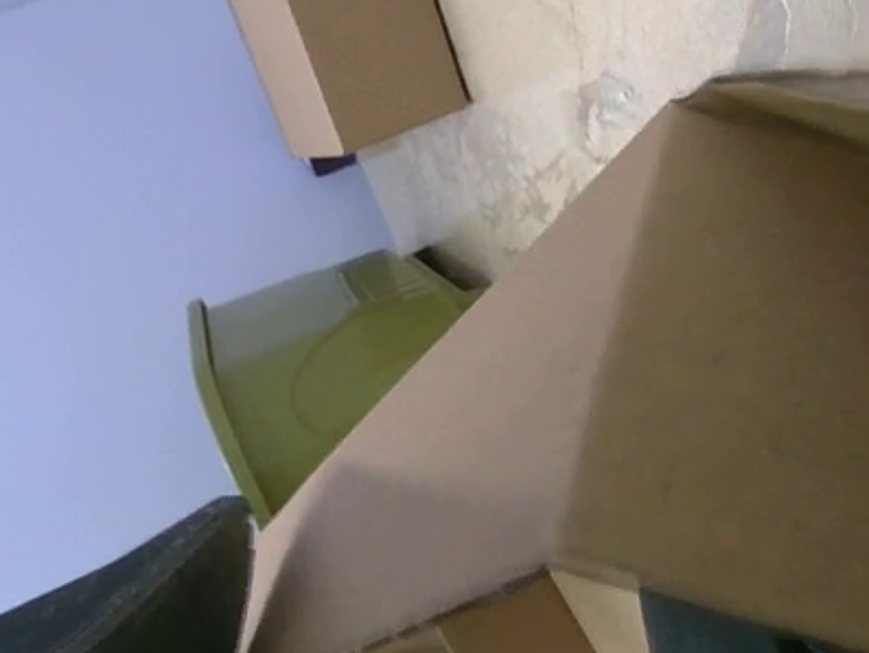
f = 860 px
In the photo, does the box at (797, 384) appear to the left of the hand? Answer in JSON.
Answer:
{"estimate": false}
